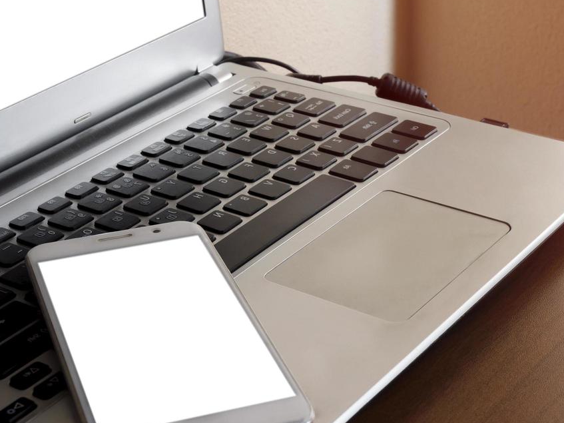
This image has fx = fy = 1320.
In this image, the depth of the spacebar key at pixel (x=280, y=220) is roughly 639 mm.
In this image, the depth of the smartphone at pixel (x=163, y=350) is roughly 547 mm.
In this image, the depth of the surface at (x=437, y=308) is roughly 574 mm.
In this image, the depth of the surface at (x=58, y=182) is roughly 676 mm.
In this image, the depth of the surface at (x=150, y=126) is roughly 730 mm.
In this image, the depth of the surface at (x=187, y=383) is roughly 527 mm.
